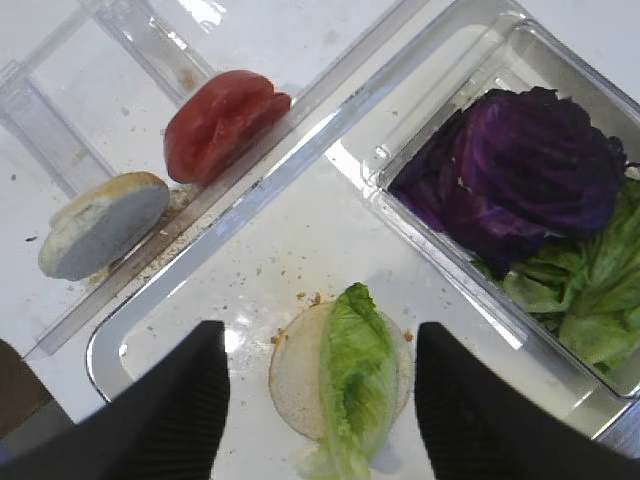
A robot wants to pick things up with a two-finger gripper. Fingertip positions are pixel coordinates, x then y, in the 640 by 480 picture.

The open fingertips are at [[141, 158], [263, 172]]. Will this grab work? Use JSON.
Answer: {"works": true}

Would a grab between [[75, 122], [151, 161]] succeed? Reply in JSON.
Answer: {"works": false, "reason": "misses"}

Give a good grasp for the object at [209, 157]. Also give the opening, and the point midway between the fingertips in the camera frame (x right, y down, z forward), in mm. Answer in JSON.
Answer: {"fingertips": [[103, 164], [180, 206]], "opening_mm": 55, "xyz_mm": [-110, -24, 298]}

